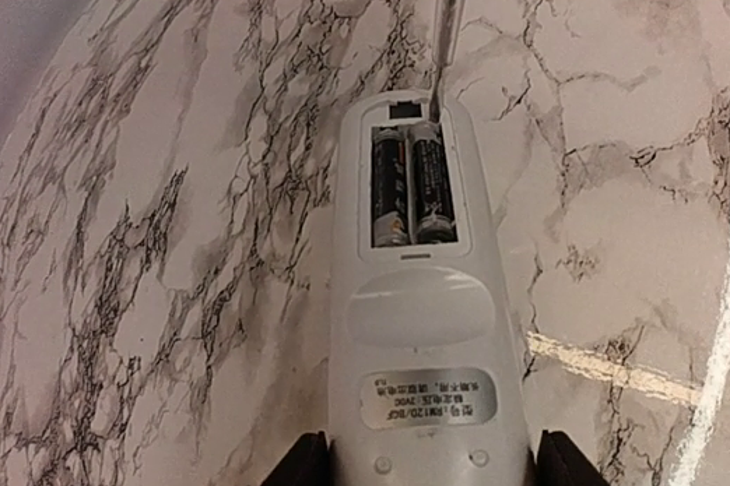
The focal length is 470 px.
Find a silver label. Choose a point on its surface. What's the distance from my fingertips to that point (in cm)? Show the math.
Where the fingertips would meet: pixel (434, 457), depth ≈ 9.3 cm
Silver label: pixel (438, 397), depth ≈ 8.8 cm
Ahead = object depth - fingertip depth = 8.8 - 9.3 = -0.5 cm
Right of the fingertips ≈ 0.1 cm
Down from the fingertips ≈ -1.7 cm
Total distance = sqrt(ahead^2 + right^2 + down^2) = sqrt((-0.5)^2 + 0.1^2 + (-1.7)^2) = 1.8 cm
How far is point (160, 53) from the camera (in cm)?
32.4
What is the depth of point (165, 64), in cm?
31.7
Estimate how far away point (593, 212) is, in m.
0.204
